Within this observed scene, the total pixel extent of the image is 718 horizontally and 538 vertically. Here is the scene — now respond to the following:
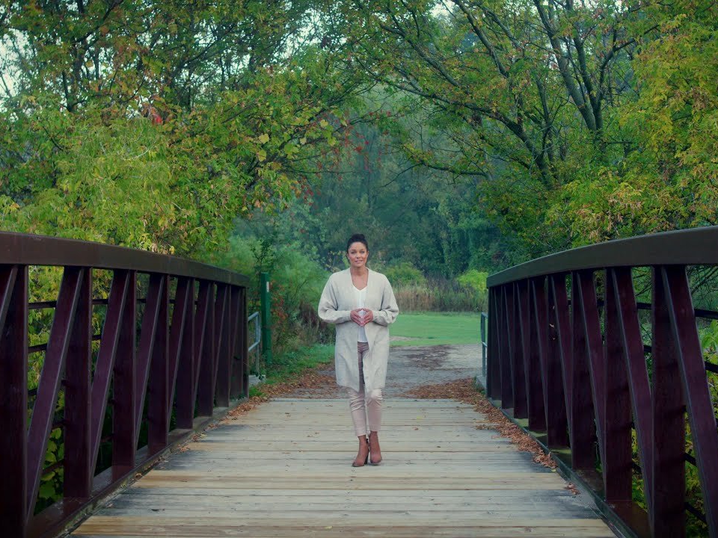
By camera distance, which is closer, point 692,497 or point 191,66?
point 692,497

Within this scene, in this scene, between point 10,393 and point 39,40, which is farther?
point 39,40

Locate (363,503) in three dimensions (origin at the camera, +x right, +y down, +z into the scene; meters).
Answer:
(0.02, 1.13, 4.39)

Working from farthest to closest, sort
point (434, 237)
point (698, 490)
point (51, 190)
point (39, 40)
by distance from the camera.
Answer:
point (434, 237)
point (39, 40)
point (51, 190)
point (698, 490)

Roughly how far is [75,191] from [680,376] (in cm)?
674

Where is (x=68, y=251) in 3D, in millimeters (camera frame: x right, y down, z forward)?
(-1192, -72, 3736)

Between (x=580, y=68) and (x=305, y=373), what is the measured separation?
614 centimetres

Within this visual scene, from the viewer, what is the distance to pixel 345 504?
14.3ft

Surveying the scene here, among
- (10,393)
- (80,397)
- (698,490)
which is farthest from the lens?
(698,490)

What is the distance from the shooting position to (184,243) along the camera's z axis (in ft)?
36.2

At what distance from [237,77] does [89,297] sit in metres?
10.7

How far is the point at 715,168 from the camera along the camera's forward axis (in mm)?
9095

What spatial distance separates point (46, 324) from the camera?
27.3ft

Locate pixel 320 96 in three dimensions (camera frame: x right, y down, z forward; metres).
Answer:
(-0.61, -2.73, 14.29)

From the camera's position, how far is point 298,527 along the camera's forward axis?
3.95 meters

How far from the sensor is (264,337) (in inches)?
540

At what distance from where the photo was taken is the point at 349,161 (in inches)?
676

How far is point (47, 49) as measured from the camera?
1110 cm

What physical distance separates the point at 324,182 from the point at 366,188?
9.65ft

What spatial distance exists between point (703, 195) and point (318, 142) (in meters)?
7.47

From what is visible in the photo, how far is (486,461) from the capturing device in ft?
18.4

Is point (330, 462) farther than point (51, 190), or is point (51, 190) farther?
point (51, 190)

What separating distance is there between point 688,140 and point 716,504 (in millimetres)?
7376
